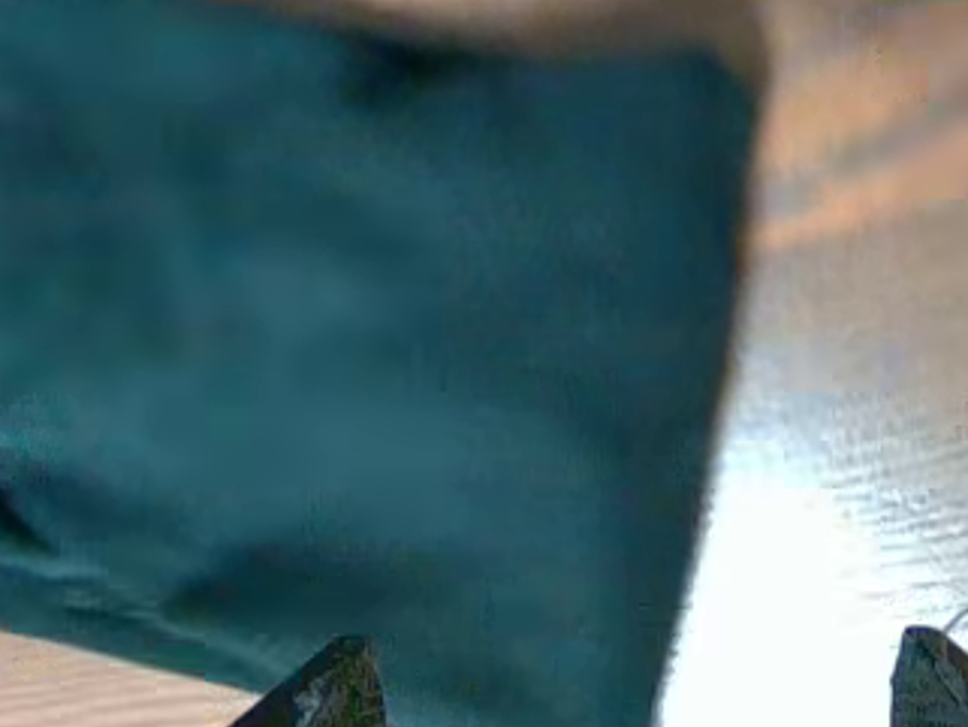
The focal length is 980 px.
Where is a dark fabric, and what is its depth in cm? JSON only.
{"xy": [206, 300], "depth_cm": 22.2}
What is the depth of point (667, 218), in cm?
20.7
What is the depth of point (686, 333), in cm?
21.3
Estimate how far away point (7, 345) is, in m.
0.236
